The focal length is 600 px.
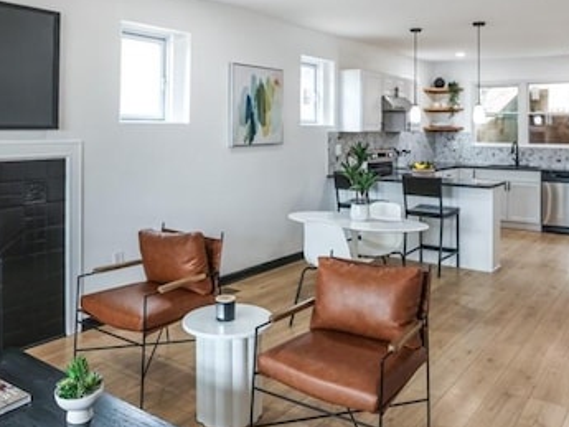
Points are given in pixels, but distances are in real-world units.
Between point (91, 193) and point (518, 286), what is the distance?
12.9 feet

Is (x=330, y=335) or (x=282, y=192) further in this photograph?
(x=282, y=192)

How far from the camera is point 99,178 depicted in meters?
4.30

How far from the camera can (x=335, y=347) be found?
8.55 feet

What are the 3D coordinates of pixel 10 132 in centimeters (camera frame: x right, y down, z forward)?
(-171, -50, 374)

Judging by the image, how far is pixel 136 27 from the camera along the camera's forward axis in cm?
462

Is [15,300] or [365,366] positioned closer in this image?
[365,366]

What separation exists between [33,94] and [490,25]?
461cm

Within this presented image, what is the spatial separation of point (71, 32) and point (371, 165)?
14.5ft

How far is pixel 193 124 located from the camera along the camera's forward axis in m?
5.07

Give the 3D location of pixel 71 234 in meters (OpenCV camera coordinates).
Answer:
(-1.47, 0.15, 4.11)

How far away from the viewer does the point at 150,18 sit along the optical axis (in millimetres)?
4626

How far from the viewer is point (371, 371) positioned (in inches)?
93.1

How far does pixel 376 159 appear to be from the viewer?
7.82 meters

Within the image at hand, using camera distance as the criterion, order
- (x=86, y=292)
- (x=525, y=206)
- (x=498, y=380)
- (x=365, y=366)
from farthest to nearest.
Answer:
(x=525, y=206)
(x=86, y=292)
(x=498, y=380)
(x=365, y=366)

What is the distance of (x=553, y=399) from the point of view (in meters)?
3.22

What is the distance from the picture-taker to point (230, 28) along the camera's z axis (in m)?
5.38

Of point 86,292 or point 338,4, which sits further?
point 338,4

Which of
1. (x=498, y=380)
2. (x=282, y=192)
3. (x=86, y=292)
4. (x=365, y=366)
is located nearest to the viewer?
(x=365, y=366)

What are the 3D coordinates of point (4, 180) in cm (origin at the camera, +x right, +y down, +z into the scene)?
(-175, -20, 372)

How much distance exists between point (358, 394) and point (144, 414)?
2.65ft

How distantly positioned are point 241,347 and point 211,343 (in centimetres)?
15

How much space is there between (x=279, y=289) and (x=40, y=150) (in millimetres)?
2422
